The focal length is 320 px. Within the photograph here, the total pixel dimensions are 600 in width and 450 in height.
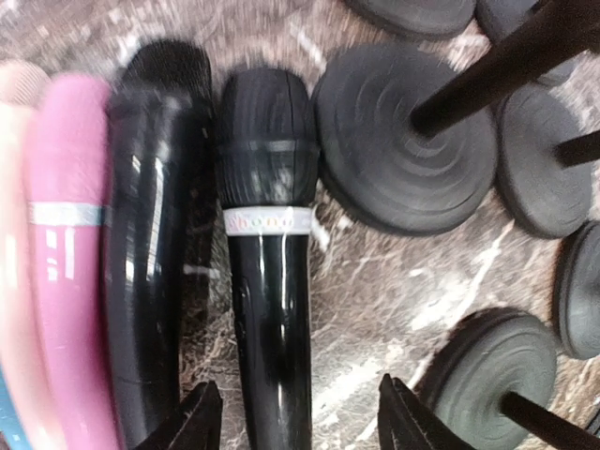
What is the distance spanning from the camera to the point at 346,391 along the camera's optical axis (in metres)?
0.157

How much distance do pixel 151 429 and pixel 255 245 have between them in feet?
0.321

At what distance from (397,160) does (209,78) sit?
94mm

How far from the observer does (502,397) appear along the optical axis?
0.471ft

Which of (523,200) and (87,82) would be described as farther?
(523,200)

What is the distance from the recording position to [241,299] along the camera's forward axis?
124 millimetres

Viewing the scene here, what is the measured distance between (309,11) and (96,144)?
143 millimetres

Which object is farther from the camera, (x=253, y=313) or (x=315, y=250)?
(x=315, y=250)

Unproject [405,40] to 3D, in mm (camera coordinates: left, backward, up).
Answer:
(-71, -170, 116)

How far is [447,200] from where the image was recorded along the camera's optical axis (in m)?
0.148

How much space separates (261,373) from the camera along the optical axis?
0.121 m

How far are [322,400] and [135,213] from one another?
132mm

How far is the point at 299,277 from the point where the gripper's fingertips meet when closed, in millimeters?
47

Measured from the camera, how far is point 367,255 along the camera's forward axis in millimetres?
162

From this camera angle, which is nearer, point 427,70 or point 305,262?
point 305,262

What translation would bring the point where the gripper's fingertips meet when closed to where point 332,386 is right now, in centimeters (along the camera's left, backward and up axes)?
(-1.9, -6.5, -3.2)

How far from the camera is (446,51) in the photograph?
6.81 inches

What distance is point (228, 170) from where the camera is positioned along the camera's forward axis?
4.75 inches

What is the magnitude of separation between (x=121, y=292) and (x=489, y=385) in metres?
0.194

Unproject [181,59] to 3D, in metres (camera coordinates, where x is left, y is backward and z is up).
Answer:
(0.046, -0.116, 0.069)

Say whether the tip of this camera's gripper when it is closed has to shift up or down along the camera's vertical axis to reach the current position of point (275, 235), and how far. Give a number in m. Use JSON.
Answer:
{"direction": "up", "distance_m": 0.050}

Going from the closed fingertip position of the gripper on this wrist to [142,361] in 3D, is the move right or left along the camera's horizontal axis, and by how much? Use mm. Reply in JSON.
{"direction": "left", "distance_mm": 64}

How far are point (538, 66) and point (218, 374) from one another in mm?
184

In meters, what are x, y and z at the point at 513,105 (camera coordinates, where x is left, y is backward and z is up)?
(-0.139, -0.159, 0.076)

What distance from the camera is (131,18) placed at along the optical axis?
0.155 metres
